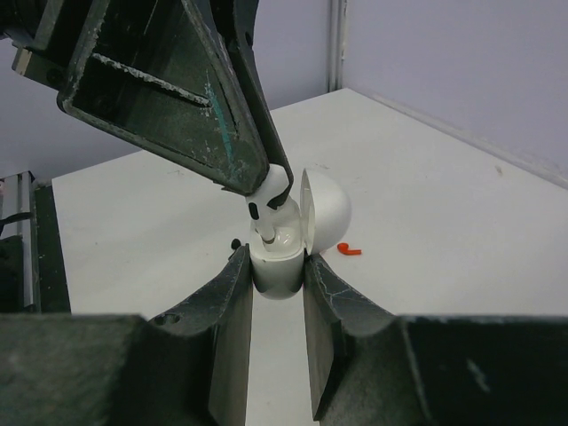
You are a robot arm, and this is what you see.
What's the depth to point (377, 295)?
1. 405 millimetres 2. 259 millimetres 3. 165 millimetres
1
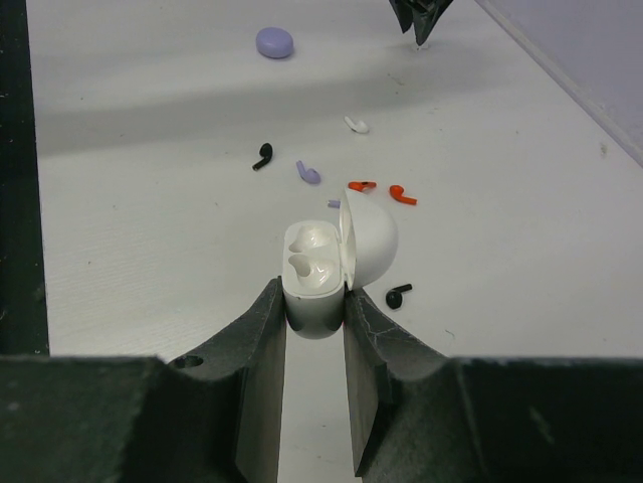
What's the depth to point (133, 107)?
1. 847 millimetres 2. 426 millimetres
2
